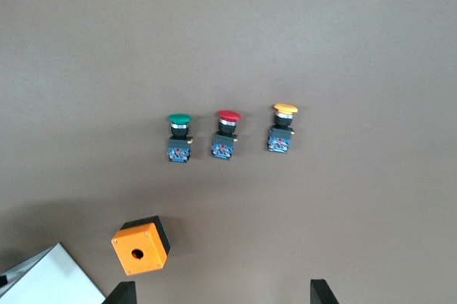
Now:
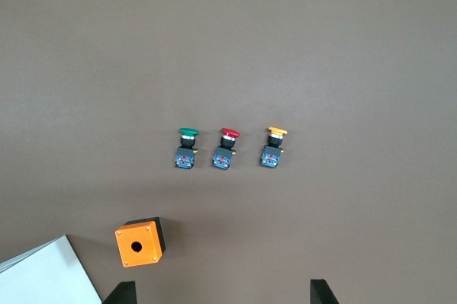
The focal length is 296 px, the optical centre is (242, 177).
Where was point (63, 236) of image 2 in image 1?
[57, 244]
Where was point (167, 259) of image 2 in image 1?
[173, 257]
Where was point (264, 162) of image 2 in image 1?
[272, 147]
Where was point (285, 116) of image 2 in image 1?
[294, 88]
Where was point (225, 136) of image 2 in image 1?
[223, 120]
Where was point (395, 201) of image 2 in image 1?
[425, 177]
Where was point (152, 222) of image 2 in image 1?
[152, 225]
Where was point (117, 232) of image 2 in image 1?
[113, 240]
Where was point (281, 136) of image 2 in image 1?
[291, 115]
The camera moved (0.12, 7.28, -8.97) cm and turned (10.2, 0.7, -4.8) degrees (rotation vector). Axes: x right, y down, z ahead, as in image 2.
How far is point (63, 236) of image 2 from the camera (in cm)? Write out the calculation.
In image 1: (57, 244)
Lens distortion: small
Corrected for the turn = (57, 244) rotated by (-10.2, -0.7, 4.8) degrees = (34, 286)
Disparity in y = 286 − 236 = 50 px
Pixels from centre = 286 − 177 = 109 px
Depth = (focal length × move down − pixels from centre × move ahead) ÷ disparity = (296 × 7.28 − 109 × (-8.97)) ÷ 50 = (2154.88 − (-977.73)) ÷ 50 = 3132.61 ÷ 50 = 62.7 cm
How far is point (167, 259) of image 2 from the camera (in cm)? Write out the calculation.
In image 1: (173, 257)
Lens distortion: small
Corrected for the turn = (173, 257) rotated by (-10.2, -0.7, 4.8) degrees = (155, 311)
Disparity in y = 311 − 259 = 52 px
Pixels from centre = 311 − 177 = 134 px
Depth = (focal length × move down − pixels from centre × move ahead) ÷ disparity = (296 × 7.28 − 134 × (-8.97)) ÷ 52 = (2154.88 − (-1201.98)) ÷ 52 = 3356.86 ÷ 52 = 64.6 cm
